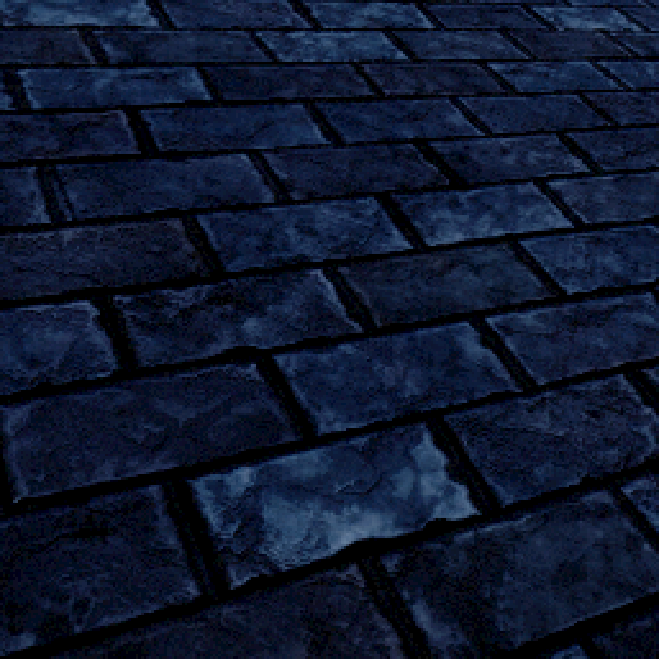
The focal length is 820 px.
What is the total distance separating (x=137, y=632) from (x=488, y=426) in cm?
56

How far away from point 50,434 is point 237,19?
143 centimetres

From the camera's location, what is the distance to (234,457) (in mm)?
1063

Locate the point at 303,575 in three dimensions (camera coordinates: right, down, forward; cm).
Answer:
(-3, 29, 93)

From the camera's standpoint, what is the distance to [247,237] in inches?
57.1

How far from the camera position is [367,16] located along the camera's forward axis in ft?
7.64

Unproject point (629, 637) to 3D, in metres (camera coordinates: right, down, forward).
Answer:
(0.36, 0.37, 0.91)

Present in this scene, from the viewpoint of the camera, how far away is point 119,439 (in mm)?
1066

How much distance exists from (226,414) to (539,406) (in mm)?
463

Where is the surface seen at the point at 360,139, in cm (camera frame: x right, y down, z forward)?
(7, -39, 178)

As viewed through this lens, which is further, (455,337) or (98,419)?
(455,337)

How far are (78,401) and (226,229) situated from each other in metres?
0.46

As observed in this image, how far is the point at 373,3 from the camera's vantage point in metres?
2.41

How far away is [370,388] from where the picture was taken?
3.92ft

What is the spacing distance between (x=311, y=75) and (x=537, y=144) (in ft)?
1.78

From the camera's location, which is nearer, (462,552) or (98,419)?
(462,552)

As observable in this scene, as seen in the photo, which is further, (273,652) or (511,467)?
(511,467)

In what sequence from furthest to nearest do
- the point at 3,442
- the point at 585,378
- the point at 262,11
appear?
the point at 262,11 > the point at 585,378 > the point at 3,442

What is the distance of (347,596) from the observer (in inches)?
36.2

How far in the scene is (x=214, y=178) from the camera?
5.19 feet

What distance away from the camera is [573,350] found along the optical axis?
1325 millimetres

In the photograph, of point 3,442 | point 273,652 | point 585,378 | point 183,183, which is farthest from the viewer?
point 183,183

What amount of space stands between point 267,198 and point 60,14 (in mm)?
829
